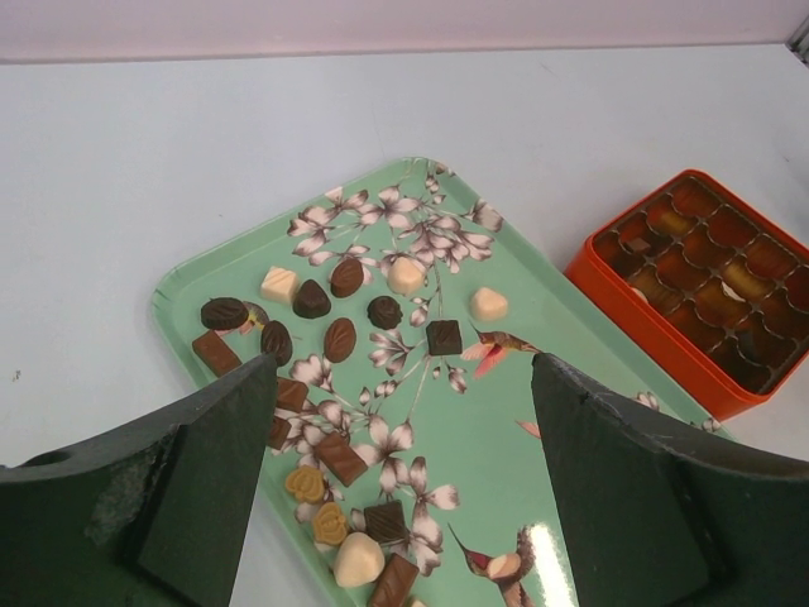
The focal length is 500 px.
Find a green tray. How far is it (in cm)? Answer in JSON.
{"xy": [487, 487], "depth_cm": 35.6}
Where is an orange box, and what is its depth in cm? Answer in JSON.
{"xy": [692, 272], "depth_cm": 43.5}
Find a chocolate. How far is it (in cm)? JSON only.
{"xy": [383, 310], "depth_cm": 40.4}
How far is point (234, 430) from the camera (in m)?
0.11
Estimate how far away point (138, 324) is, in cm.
38.9
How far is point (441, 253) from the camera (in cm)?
46.0
